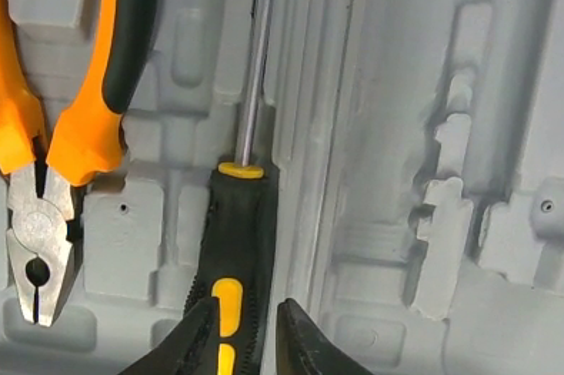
Looking from the camera, should the label 'the black-and-yellow screwdriver at pixel (239, 231) is on the right of the pliers at pixel (49, 170)' be rejected?
Answer: No.
After the wrist spins the camera 360 degrees about its viewing axis, where does the shallow grey plastic tray at pixel (483, 77) appear, right or left?
Answer: Right.
A horizontal scan of the image sees the black-and-yellow screwdriver at pixel (239, 231) before the pliers at pixel (49, 170). At which edge, left or right, does the scan finish?
Answer: Left.
